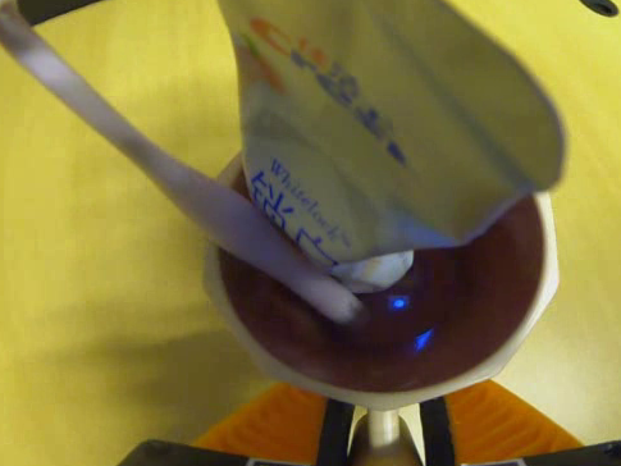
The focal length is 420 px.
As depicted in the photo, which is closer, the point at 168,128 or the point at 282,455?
the point at 282,455

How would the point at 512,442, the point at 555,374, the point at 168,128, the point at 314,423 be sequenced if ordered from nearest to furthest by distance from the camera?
the point at 512,442 → the point at 314,423 → the point at 555,374 → the point at 168,128

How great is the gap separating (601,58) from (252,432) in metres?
0.36

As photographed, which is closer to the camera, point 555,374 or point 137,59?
point 555,374

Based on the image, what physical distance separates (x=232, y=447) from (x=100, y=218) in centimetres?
17.2

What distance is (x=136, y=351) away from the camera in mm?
186

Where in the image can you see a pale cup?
(543, 292)

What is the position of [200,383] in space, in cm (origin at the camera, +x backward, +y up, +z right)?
(-18.1, -8.2, -5.5)

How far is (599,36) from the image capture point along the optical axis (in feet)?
0.82

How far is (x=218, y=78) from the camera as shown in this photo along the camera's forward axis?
9.38 inches

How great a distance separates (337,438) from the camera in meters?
0.09

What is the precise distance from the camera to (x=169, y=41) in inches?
9.83

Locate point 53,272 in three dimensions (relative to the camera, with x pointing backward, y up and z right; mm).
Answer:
(-198, -30, -146)

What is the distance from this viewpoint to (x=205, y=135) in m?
0.23

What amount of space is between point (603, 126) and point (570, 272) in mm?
127

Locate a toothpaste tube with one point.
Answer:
(368, 90)

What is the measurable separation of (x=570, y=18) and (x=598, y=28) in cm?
3.1

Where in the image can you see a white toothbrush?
[86, 90]

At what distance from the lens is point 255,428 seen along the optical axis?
0.09m

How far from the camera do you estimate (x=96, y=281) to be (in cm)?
19.7
